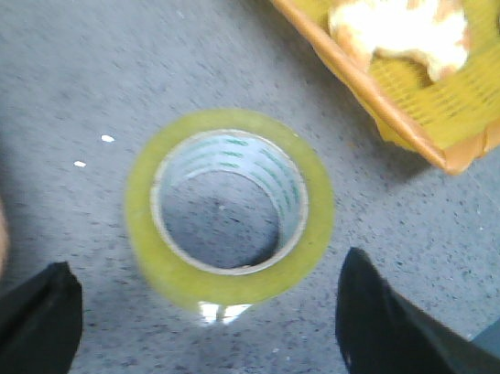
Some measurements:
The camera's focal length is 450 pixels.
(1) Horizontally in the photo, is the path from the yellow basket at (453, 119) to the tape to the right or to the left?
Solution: left
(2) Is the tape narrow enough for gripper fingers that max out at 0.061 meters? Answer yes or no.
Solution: no
